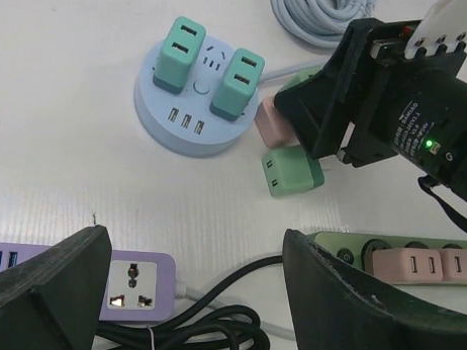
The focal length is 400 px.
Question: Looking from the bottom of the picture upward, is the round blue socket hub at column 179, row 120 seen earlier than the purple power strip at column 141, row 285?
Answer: no

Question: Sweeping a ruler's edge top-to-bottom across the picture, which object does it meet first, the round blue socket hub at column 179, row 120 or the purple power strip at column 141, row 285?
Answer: the round blue socket hub

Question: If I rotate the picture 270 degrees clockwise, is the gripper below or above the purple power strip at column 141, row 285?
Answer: above

